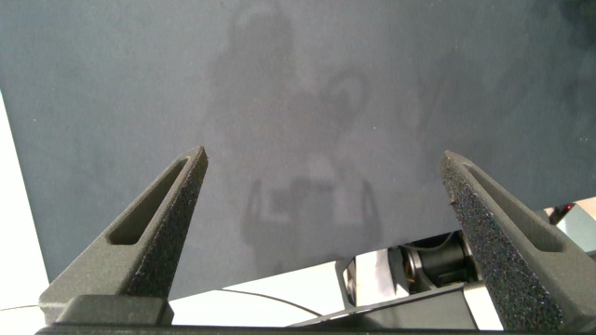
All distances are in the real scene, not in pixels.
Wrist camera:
<question>Measure the spot at (425,80) to the spot at (100,123), straight line.</question>
<answer>326 millimeters</answer>
<question>Depth estimate for the spot at (567,162), please.</question>
<answer>298 millimeters</answer>
<question>What's the distance to the spot at (425,80) from the camera position?</question>
<answer>299 millimeters</answer>
<question>i need the depth for the spot at (285,158)</question>
<answer>299 millimeters</answer>
<question>For this image, determine the depth of the spot at (100,123).</question>
<answer>299 millimeters</answer>
